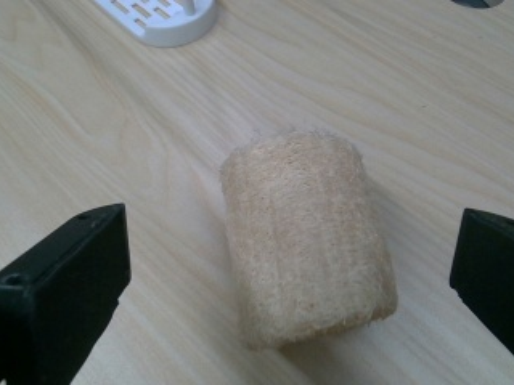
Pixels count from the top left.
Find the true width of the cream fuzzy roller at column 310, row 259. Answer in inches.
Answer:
2.2
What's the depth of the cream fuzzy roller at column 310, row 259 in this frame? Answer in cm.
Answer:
11.4
